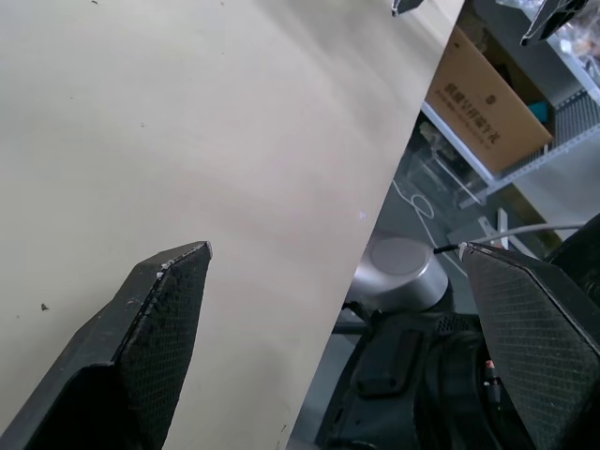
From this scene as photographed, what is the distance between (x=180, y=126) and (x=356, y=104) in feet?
0.391

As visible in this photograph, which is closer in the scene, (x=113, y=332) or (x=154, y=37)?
(x=113, y=332)

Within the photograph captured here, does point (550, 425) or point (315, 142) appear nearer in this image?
point (550, 425)

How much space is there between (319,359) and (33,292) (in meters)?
0.084

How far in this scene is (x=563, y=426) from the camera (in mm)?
63

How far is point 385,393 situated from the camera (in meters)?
0.274

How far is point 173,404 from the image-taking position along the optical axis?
0.074 meters

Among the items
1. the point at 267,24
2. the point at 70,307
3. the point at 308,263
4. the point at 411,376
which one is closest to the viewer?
the point at 70,307

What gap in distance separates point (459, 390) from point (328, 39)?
0.245 m

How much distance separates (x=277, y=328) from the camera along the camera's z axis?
4.73 inches

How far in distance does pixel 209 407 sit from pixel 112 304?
41 millimetres

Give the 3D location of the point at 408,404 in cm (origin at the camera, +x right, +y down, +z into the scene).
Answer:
(7.4, 12.5, 25.7)

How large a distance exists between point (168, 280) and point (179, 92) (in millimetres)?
97

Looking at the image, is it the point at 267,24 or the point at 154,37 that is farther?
the point at 267,24

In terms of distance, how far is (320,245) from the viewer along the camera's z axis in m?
0.149

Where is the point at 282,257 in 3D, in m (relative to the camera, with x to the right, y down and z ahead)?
(-0.007, 0.012, 0.135)

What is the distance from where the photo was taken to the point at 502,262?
0.084 metres

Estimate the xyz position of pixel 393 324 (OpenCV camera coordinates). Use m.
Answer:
(0.085, 0.093, 0.345)

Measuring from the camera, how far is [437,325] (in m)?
0.315

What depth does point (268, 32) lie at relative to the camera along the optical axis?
201mm

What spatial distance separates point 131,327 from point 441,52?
1.285 ft

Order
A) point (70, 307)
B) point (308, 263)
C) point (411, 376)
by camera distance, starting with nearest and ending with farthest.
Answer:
1. point (70, 307)
2. point (308, 263)
3. point (411, 376)

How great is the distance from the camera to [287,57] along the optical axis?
0.655 feet
